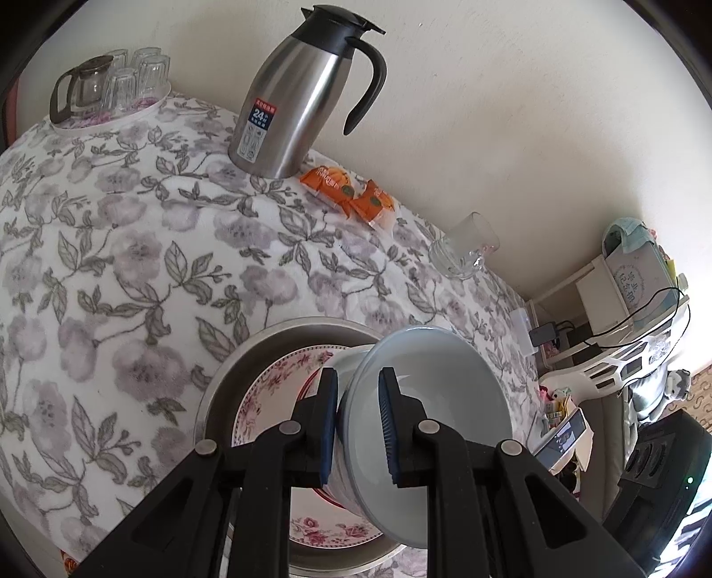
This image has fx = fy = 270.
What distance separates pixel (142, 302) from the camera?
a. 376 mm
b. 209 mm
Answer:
b
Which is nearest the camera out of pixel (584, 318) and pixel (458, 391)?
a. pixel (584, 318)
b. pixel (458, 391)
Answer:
b
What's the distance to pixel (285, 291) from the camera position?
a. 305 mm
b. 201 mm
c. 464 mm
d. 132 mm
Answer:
a
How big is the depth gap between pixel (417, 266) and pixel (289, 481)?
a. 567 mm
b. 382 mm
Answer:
b
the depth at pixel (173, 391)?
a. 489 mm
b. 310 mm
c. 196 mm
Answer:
c
